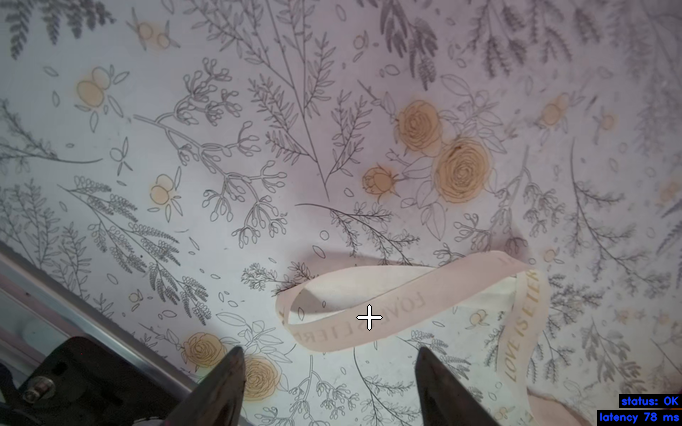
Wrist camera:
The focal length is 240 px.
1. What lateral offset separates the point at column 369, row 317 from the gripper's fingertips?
Right by 2.8 cm
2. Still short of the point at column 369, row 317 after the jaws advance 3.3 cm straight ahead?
Yes
